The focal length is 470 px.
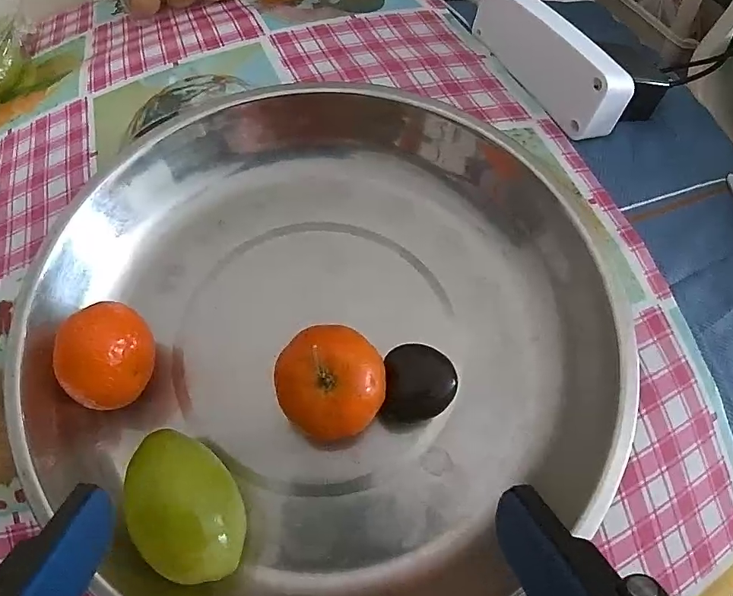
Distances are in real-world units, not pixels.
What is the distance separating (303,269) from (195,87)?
0.472 feet

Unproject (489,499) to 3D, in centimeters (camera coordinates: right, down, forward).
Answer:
(4.5, 6.9, 14.9)

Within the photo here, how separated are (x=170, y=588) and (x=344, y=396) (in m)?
0.084

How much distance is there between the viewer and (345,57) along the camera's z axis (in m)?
0.257

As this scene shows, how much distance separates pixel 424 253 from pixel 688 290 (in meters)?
0.143

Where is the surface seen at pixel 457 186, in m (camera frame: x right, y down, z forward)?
(0.041, -0.050, 0.200)

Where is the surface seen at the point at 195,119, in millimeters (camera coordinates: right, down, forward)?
(-72, -81, 185)

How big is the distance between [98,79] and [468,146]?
0.774 ft

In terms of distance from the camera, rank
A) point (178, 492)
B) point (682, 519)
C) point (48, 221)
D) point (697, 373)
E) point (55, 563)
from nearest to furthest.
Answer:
point (55, 563)
point (178, 492)
point (682, 519)
point (697, 373)
point (48, 221)

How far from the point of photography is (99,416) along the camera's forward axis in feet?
0.494

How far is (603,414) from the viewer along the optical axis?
0.463ft

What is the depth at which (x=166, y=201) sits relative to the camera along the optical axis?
191 mm

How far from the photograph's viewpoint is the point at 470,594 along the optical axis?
0.386ft

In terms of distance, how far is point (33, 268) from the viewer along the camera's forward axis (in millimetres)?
149

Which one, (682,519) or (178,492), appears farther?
(682,519)

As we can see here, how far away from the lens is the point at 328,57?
25.7cm

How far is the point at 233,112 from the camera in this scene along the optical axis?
19.1 centimetres

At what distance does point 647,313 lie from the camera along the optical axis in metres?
0.191

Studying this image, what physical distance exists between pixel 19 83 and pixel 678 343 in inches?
18.01

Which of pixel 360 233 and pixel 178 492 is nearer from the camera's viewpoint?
pixel 178 492

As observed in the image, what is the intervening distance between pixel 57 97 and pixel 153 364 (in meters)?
0.221

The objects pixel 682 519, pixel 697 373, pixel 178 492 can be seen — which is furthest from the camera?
pixel 697 373

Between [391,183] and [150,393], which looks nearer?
[150,393]
